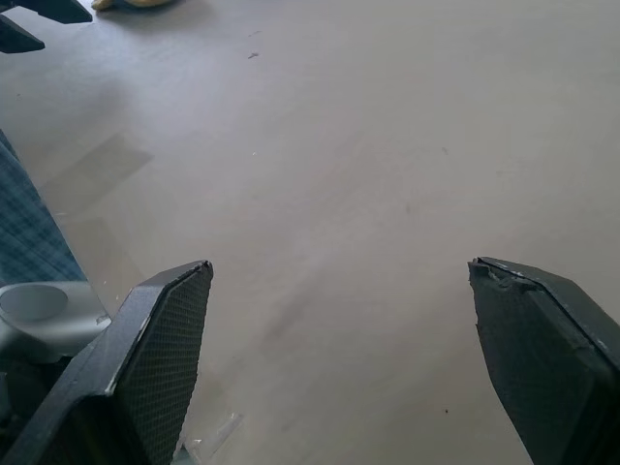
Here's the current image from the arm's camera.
Operator: Depth reading at the spot at [148, 406]?
Robot: The spot at [148, 406] lies at roughly 2.5 in from the camera.
Operator: Can you estimate how far the spot at [111, 125] is from the spot at [118, 155]?
Robot: The estimated distance from the spot at [111, 125] to the spot at [118, 155] is 1.7 in.
Operator: Say how far the spot at [509, 287] is from the spot at [347, 245].
Robot: Measured in 3D, the distance from the spot at [509, 287] to the spot at [347, 245] is 3.5 in.
Operator: How much distance separates the camera from the spot at [286, 361]?
Robot: The distance from the camera to the spot at [286, 361] comes out to 5.5 in.
Operator: Now find how far the spot at [148, 406] is from the spot at [256, 289].
Robot: The straight-line distance between the spot at [256, 289] and the spot at [148, 406] is 3.9 in.
Operator: distance from camera to the spot at [256, 289]?
Robot: From where the picture was taken, the spot at [256, 289] is about 6.4 in away.
Operator: Is the gap between the camera and the spot at [509, 287] smaller than 5 in? Reply YES or NO.
Robot: YES
Operator: Which is at less depth: the spot at [347, 245] or the spot at [118, 155]?
Robot: Measured from the camera, the closer of the spot at [347, 245] and the spot at [118, 155] is the spot at [347, 245].
